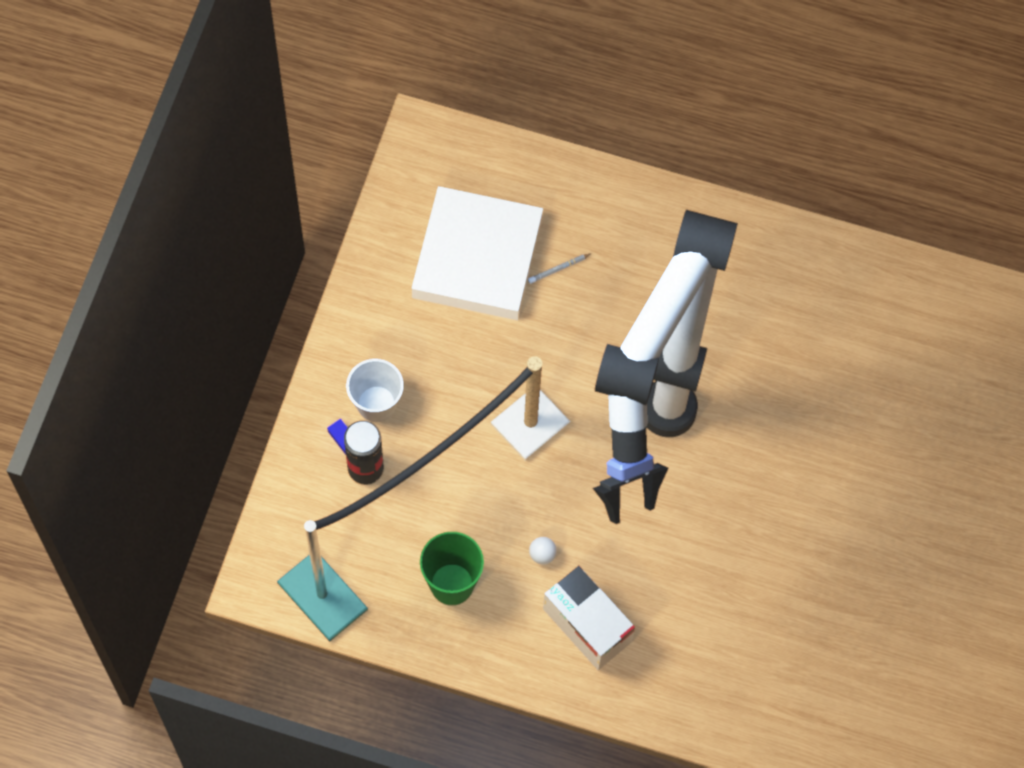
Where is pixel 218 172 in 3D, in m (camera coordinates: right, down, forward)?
(-0.440, -0.317, 3.826)

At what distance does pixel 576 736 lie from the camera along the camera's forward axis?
435.8 cm

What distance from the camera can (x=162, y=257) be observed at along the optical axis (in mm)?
3642

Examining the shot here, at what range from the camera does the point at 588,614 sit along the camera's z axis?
11.703 ft

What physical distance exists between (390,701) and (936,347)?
1.18m

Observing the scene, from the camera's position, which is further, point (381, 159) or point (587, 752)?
point (587, 752)

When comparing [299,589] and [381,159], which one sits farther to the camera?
[381,159]

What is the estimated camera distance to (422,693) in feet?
14.37

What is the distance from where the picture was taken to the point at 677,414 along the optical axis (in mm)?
3714

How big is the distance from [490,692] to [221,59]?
0.98 meters

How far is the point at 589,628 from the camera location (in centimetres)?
356.0

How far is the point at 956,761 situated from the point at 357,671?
3.955 feet

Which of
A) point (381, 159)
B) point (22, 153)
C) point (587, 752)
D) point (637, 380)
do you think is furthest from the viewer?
point (22, 153)

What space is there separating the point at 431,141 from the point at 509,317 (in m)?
0.32

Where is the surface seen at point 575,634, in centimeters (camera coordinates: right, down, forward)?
(8.9, 35.2, 358.6)

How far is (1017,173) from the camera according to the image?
4.77 metres

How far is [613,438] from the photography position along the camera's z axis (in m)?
3.30
